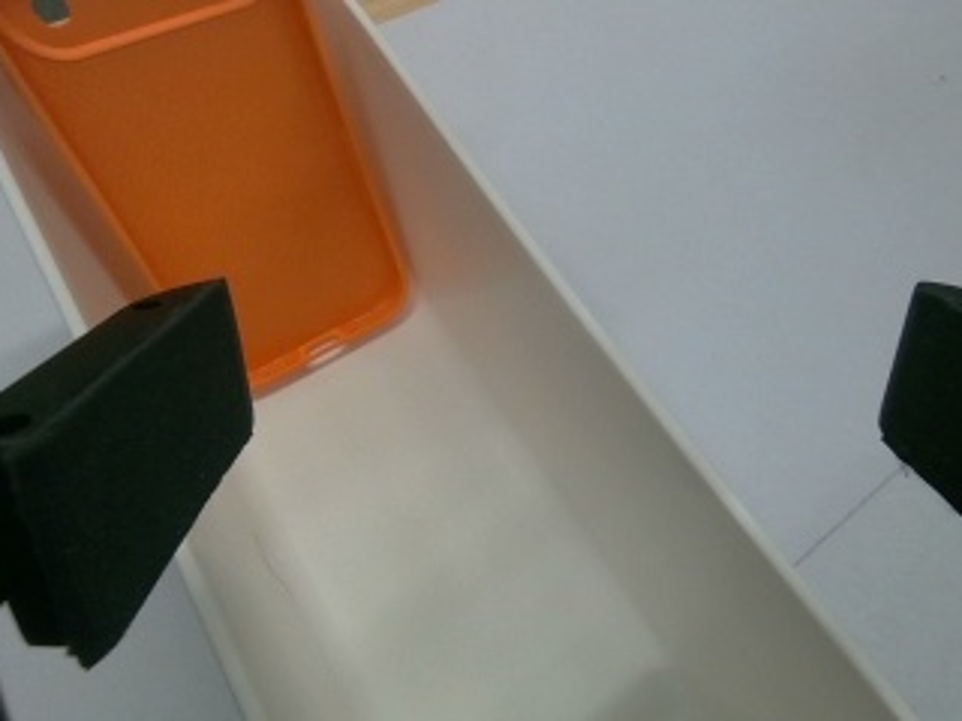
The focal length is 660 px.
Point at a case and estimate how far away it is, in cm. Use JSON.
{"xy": [232, 166], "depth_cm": 19.0}
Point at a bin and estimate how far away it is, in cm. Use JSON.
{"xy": [488, 572], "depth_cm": 20.7}
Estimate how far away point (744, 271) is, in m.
0.27
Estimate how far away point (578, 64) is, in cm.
31.6
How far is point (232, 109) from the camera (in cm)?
18.3
